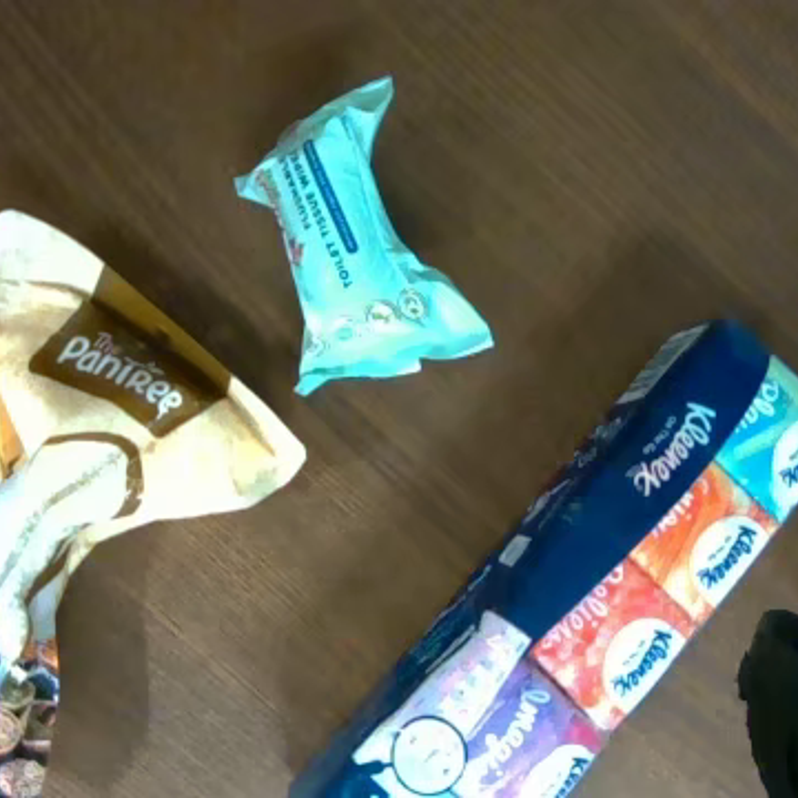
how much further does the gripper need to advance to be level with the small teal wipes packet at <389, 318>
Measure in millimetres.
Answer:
about 197 millimetres
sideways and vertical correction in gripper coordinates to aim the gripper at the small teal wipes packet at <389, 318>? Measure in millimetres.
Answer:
left: 3 millimetres, down: 23 millimetres
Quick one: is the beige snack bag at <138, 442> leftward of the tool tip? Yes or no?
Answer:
yes
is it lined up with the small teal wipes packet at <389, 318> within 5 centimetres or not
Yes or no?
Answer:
yes
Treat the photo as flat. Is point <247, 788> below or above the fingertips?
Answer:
below
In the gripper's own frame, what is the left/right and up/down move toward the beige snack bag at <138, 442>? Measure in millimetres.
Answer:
left: 97 millimetres, down: 61 millimetres
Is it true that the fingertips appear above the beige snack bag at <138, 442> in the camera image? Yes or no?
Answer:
no
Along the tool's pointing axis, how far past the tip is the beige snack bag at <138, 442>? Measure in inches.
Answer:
about 6.5 inches
